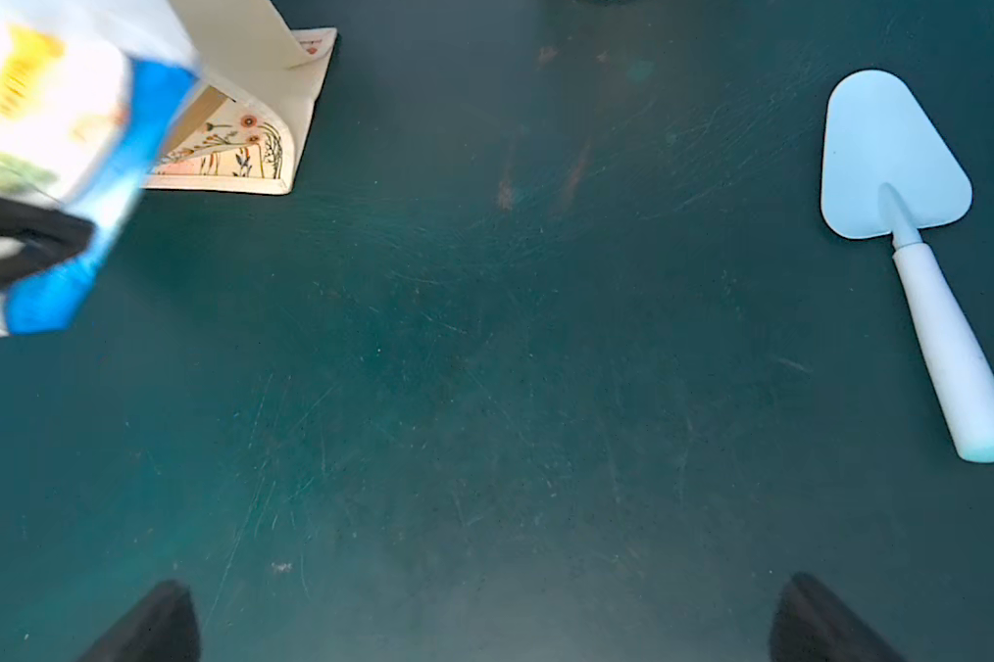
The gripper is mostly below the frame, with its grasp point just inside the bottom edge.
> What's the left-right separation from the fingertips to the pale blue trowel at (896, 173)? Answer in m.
Right 0.238 meters
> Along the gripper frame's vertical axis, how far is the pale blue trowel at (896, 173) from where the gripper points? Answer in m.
Down 0.041 meters
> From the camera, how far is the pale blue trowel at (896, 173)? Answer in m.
0.371 meters
